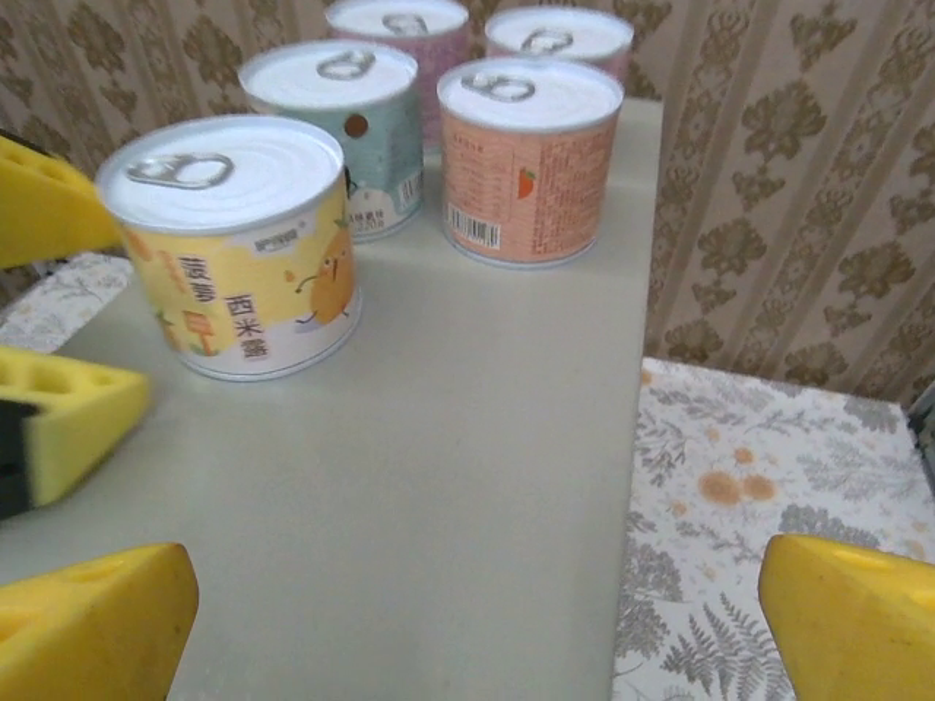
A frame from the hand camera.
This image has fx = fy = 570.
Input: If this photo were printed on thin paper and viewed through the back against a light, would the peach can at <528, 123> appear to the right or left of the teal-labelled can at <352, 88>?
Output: left
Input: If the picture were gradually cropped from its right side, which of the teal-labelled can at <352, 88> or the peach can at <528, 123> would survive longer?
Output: the teal-labelled can
